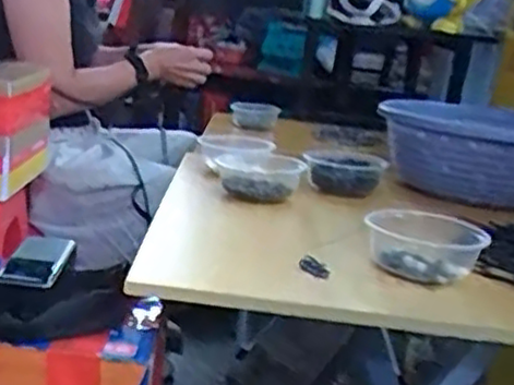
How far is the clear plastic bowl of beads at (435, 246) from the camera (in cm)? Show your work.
Endpoints: (363, 220), (491, 242)
Actual size ≈ 12.9 cm
Size in the image = √((491 - 363)² + (242 - 220)²) = 130 px
Focal length ≈ 760 px
Distance = focal length · actual size / size in the image = 760 · 12.9 / 130 = 75.4 cm
